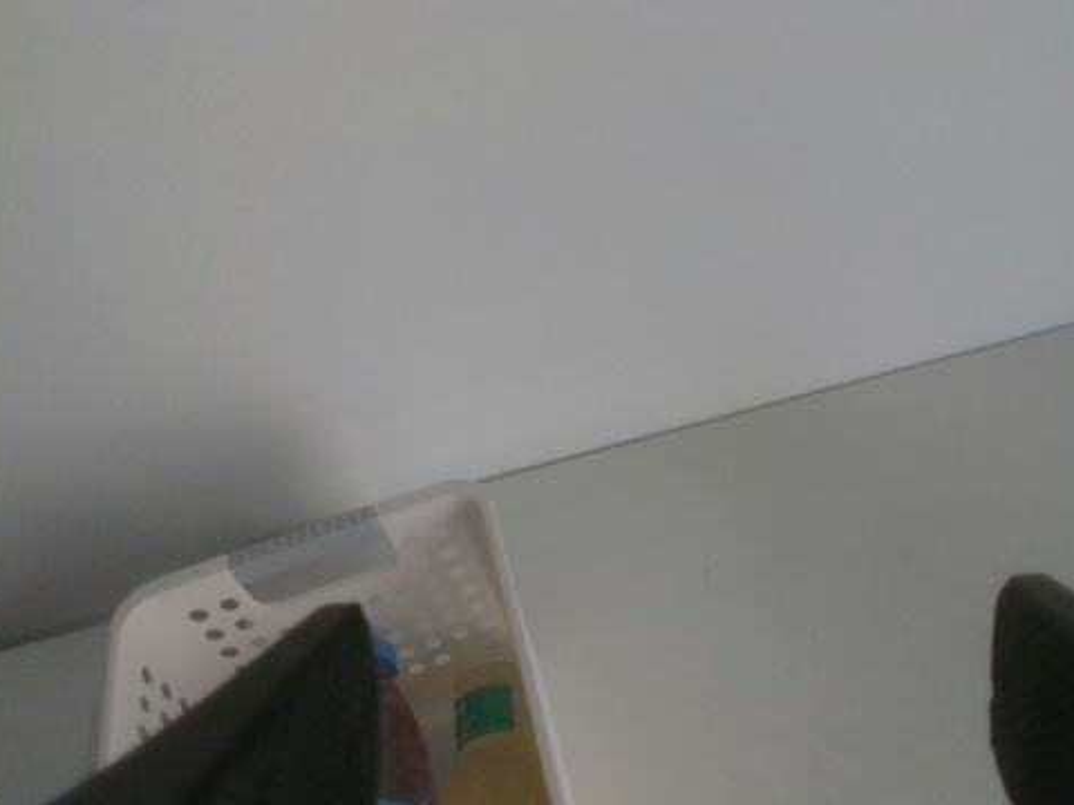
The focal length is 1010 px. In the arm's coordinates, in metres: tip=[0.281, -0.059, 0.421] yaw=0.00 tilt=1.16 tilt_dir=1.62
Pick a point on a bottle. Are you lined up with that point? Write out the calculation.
Bottle: at (493, 741)
Where the gripper would land if it went straight down: below the picture
Gap right in the picture ≈ -0.129 m
Gap up in the picture ≈ 0.166 m
Picture right, in the arm's axes = (cos(yaw), sin(yaw)) = (cos(0.00), sin(0.00)) = (1.000, 0.000)
Picture up, in the arm's axes = (-sin(yaw), cos(yaw)) = (0.000, 1.000)
Move = gap right × picture right + gap up × picture up = -0.129 × (1.000, 0.000) + 0.166 × (0.000, 1.000) = (-0.129, 0.166) m
Goal = tip + move = (0.281, -0.059) + (-0.129, 0.166) = (0.152, 0.107) m
Distance to move = √((-0.129)² + 0.166²) = 0.210 m
Lined up (within 0.02 m)? 0.210 ≥ 0.02, so no
